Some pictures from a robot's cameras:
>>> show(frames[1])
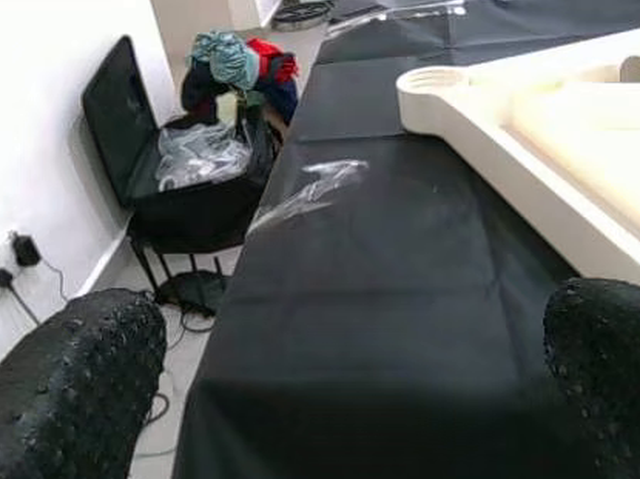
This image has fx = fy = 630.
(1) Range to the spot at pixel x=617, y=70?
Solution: ~47.4 centimeters
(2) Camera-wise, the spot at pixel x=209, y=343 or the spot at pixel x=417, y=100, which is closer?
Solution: the spot at pixel x=209, y=343
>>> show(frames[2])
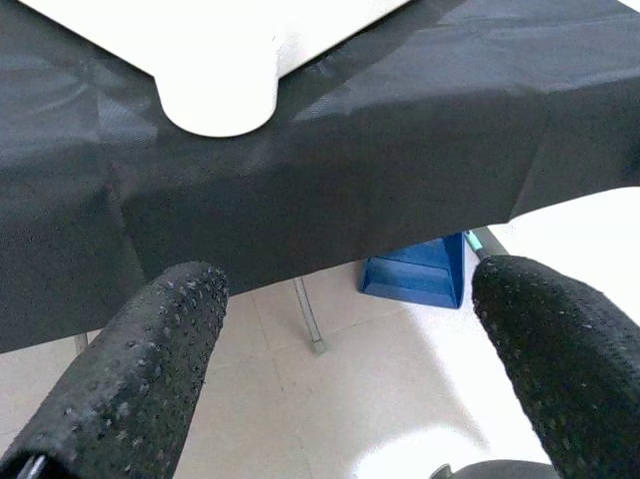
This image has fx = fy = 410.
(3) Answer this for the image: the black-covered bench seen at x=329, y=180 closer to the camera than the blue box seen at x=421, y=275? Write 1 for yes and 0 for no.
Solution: 1
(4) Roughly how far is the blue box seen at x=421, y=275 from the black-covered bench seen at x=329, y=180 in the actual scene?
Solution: ~71.1 centimeters
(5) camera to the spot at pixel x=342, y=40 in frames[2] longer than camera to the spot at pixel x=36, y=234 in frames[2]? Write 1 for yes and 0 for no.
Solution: 1
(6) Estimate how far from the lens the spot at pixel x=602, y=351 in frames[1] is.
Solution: ~8.6 centimeters
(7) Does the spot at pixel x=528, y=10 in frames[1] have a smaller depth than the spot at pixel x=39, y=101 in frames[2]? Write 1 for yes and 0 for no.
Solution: 0
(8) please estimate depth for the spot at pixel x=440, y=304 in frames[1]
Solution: ~33.7 centimeters
